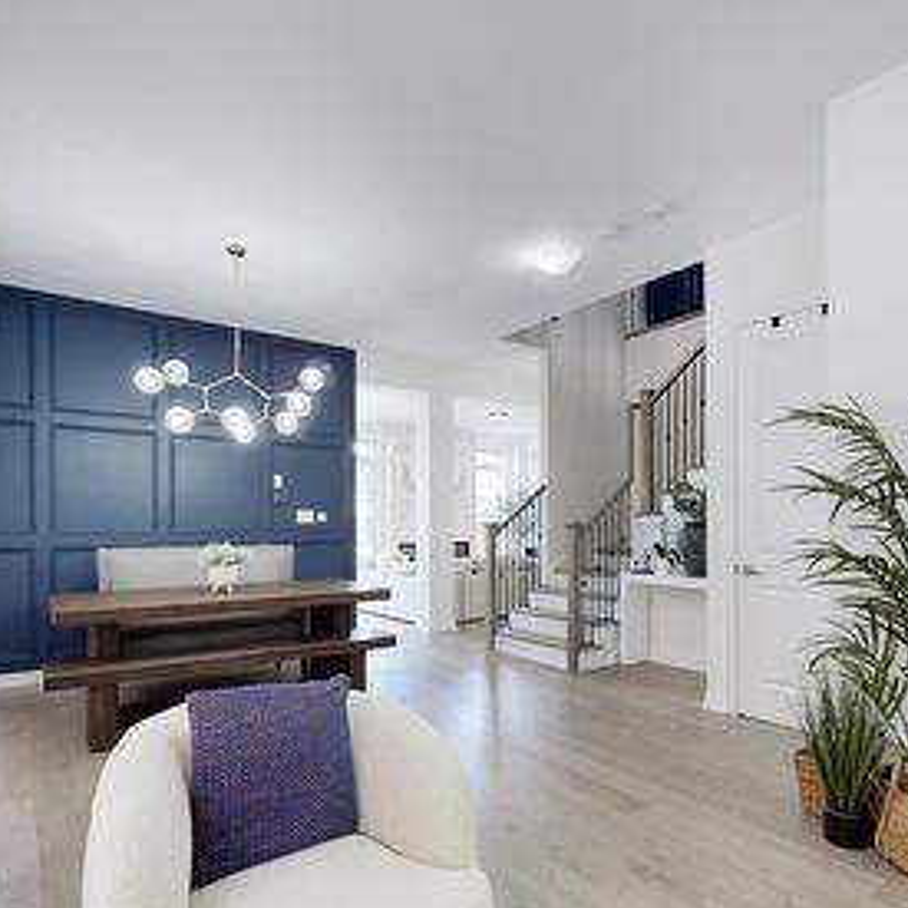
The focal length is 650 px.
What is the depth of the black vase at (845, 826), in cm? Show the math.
Edge pixels: (822, 828), (875, 828)
Real span ~ 19.6 cm
Span in the image = 875 - 822 = 53 px
Depth = focal length * real span / span in the image = 650 * 19.6 / 53 = 240.4 cm
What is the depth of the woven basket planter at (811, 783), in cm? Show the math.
Edge pixels: (804, 747), (815, 818)
Real span ~ 28.4 cm
Span in the image = sqrt((815 - 804)**2 + (818 - 747)**2) = 72 px
Depth = focal length * real span / span in the image = 650 * 28.4 / 72 = 256.4 cm
